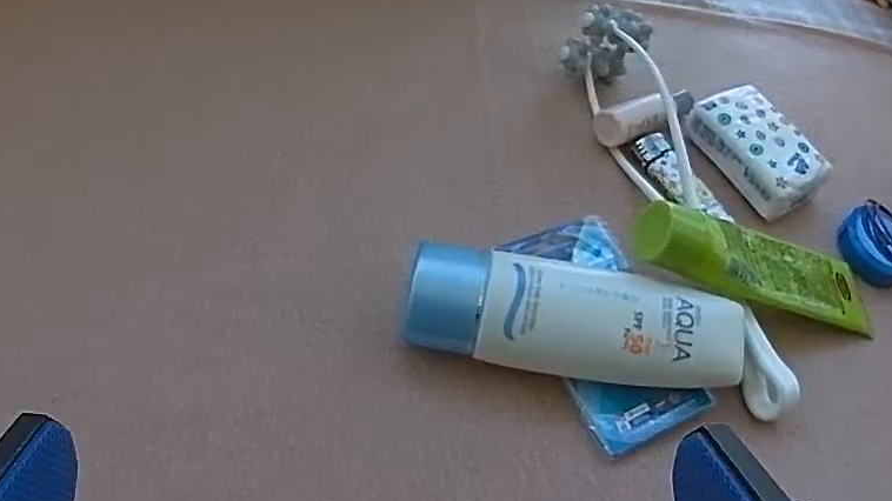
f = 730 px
**Is the pixel column number of the green tube lower than that of the image's centre column?**
No

**Would you be wrong to say the green tube is in neither the centre nor the left of the picture?**
No

